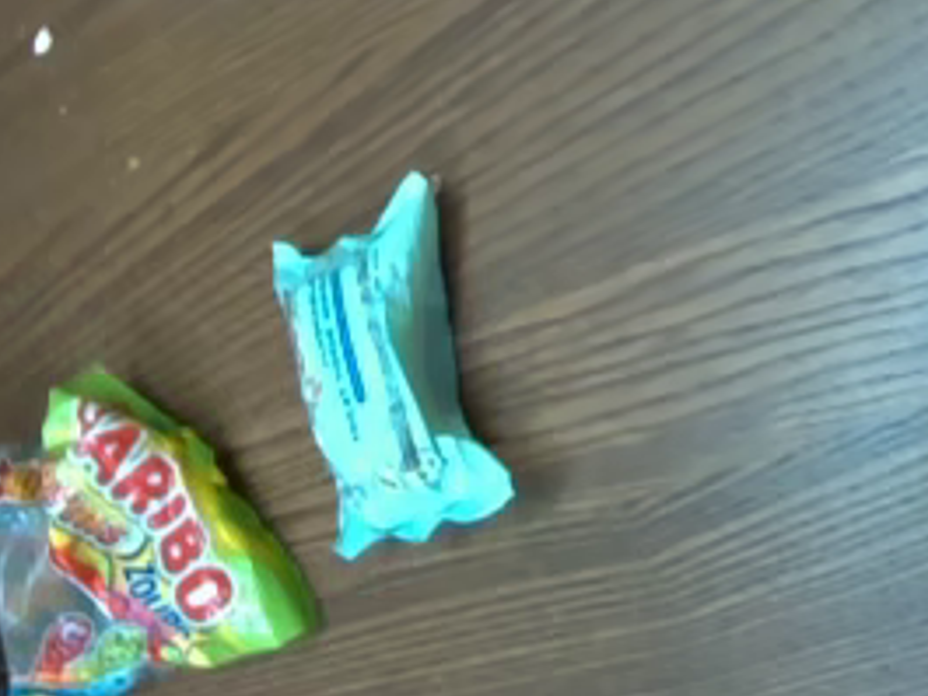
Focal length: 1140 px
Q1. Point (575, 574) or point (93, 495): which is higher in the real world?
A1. Point (93, 495).

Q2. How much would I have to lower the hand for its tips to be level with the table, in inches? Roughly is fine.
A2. 11 inches.

